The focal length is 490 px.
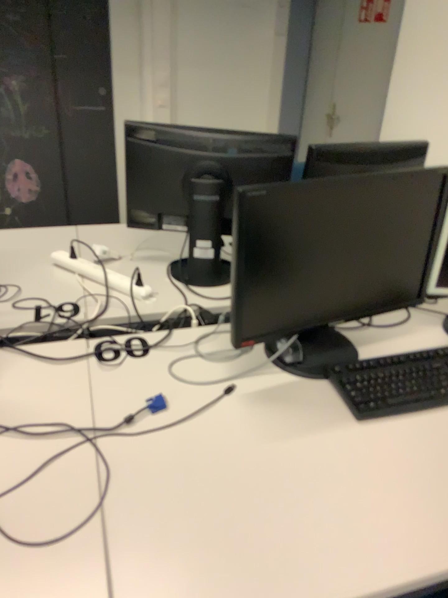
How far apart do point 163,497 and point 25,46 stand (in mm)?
3517

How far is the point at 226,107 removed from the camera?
395 centimetres

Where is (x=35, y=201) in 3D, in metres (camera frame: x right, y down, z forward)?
(-1.48, -0.72, 3.85)

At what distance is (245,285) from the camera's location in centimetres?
104

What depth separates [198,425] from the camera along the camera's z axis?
1.04m

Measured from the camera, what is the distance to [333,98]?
11.1ft

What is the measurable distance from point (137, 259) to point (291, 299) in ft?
2.66

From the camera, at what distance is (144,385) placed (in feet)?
3.77

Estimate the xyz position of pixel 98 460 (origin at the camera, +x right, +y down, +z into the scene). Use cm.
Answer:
(-24, 32, 94)

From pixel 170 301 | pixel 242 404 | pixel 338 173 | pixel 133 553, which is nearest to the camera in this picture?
pixel 133 553

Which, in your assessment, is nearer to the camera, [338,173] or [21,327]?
[21,327]

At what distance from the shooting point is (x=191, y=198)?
152cm

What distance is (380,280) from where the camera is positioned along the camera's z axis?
1228 millimetres

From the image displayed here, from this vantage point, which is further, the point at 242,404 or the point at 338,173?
the point at 338,173

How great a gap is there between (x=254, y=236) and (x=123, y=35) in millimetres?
3230

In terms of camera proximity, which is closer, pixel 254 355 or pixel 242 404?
pixel 242 404

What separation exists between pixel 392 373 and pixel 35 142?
338cm

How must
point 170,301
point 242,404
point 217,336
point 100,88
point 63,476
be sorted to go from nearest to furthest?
point 63,476 → point 242,404 → point 217,336 → point 170,301 → point 100,88

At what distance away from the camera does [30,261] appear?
5.72 feet

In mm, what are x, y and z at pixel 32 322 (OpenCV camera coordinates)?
(-543, 85, 1391)

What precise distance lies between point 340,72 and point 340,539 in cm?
315

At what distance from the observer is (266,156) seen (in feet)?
5.18

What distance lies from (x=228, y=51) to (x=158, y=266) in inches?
107
